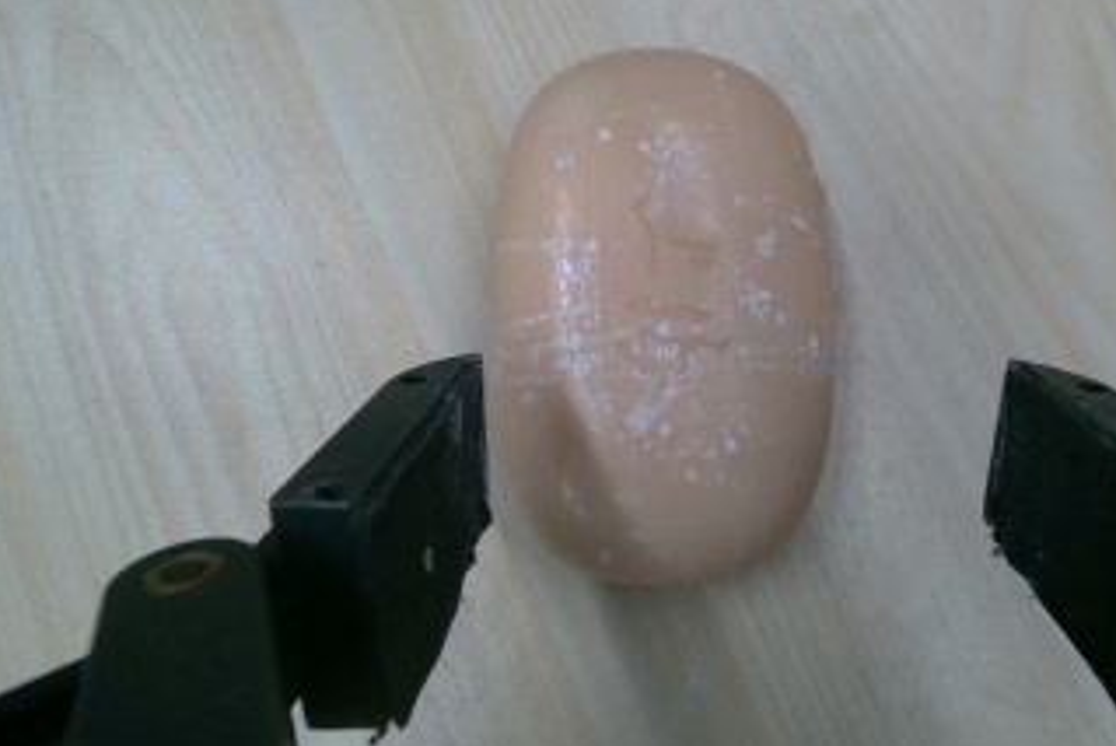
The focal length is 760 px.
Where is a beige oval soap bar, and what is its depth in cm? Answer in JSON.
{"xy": [662, 281], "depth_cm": 12.0}
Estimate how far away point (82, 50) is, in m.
0.143
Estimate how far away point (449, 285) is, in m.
0.144
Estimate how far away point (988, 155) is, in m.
0.157
